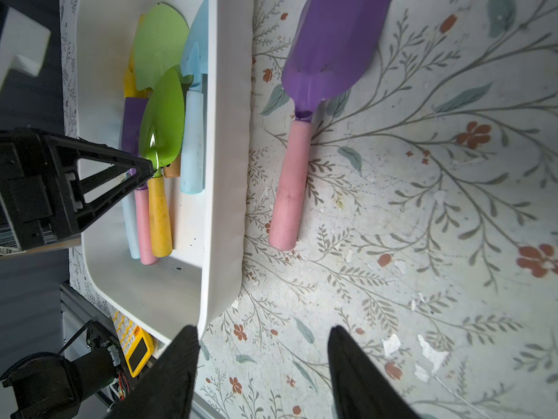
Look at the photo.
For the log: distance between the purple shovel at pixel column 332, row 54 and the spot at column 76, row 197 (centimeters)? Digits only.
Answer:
21.5
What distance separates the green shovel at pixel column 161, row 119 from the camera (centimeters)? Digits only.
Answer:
24.2
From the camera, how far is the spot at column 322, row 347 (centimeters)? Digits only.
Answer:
21.6
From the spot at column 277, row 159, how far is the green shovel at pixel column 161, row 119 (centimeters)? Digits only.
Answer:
13.2
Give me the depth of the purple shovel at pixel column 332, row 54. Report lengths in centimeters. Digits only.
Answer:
16.6
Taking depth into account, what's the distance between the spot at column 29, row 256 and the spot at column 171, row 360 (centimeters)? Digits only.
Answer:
71.5
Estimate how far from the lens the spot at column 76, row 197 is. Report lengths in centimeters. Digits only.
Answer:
17.2
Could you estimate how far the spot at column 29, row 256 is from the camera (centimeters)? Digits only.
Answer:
52.0
